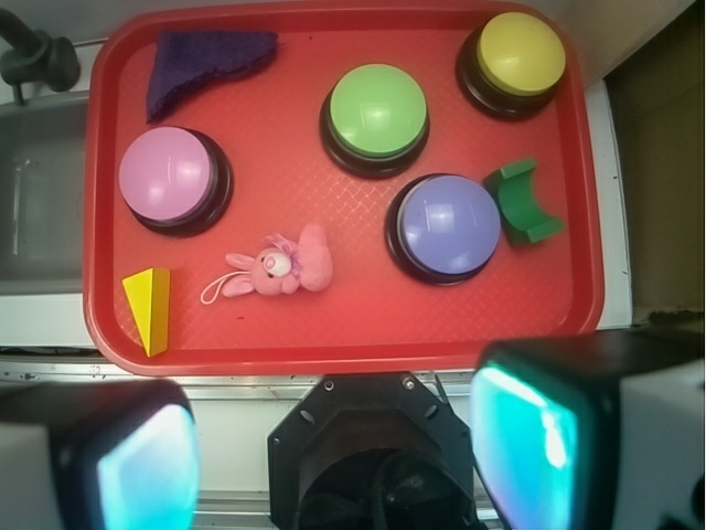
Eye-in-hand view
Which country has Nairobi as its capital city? Nairobi is the capital city of Kenya.
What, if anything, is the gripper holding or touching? Nothing
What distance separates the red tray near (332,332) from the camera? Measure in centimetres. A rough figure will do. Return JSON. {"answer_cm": 29}
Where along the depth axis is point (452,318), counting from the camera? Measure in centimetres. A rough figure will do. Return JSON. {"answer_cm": 29}
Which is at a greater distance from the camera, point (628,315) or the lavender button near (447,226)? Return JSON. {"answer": "point (628,315)"}
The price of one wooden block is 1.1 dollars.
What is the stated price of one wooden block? 1.1 dollars
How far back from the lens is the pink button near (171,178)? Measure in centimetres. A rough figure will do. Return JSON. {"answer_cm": 26}
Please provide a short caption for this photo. Colourful buttons and small toys on a red tray
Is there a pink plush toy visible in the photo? Yes, there is.
